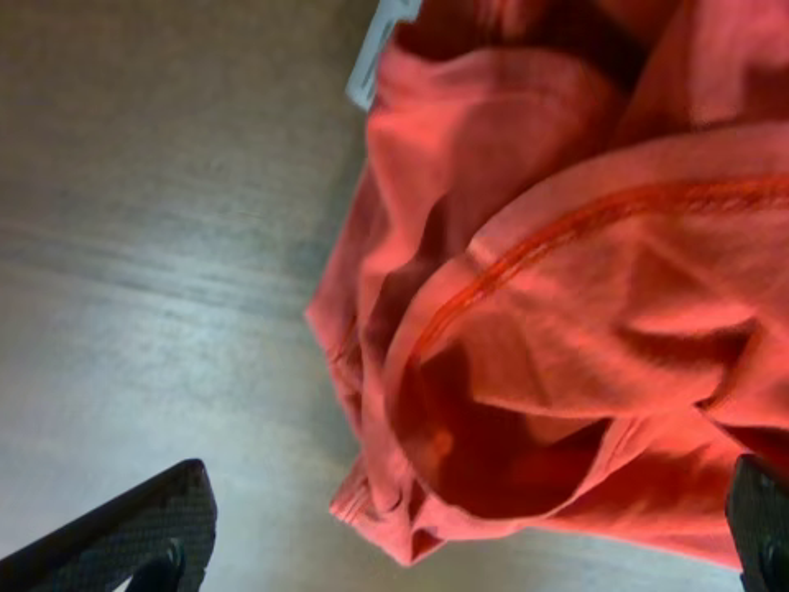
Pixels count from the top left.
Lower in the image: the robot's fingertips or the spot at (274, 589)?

The spot at (274, 589) is lower in the image.

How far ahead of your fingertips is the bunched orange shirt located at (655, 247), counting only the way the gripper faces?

2.9 cm or so.

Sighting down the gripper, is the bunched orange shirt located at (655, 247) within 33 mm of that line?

No.

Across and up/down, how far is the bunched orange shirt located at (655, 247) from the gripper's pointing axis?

Move 3.7 cm to the right and 3.4 cm up.

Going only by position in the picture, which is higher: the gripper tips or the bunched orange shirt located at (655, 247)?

The bunched orange shirt located at (655, 247) is higher in the picture.

